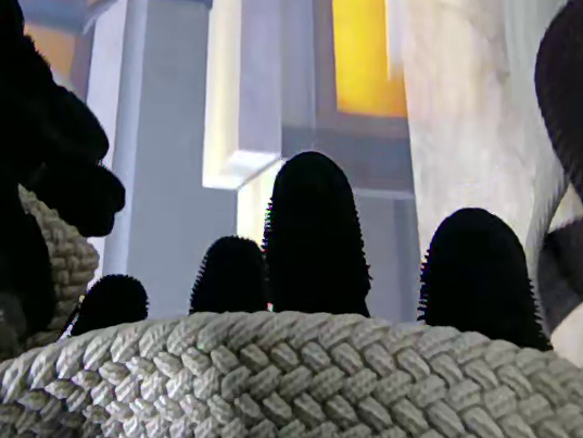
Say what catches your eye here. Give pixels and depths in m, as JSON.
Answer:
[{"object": "braided belt", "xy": [279, 398], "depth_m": 0.068}]

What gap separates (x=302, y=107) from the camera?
20.71 inches

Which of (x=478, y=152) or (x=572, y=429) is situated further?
(x=478, y=152)

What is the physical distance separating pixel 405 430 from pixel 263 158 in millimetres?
445

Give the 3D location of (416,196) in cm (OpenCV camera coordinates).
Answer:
(10.3, -2.0, 53.0)

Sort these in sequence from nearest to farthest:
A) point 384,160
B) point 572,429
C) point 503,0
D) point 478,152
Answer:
1. point 572,429
2. point 503,0
3. point 478,152
4. point 384,160

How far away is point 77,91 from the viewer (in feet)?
1.559

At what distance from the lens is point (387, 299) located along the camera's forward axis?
1.629 feet

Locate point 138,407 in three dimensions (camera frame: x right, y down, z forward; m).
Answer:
(-0.019, 0.023, 0.071)

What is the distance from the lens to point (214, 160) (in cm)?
48.9

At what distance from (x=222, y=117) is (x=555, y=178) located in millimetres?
304

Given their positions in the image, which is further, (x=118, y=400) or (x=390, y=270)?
(x=390, y=270)

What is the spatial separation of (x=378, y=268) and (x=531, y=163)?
0.615 feet

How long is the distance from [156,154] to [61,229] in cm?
33.9

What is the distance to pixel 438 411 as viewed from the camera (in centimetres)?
6.6

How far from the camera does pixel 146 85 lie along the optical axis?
1.611 feet

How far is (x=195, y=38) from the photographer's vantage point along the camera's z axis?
0.515 m

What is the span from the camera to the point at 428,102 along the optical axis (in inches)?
19.66
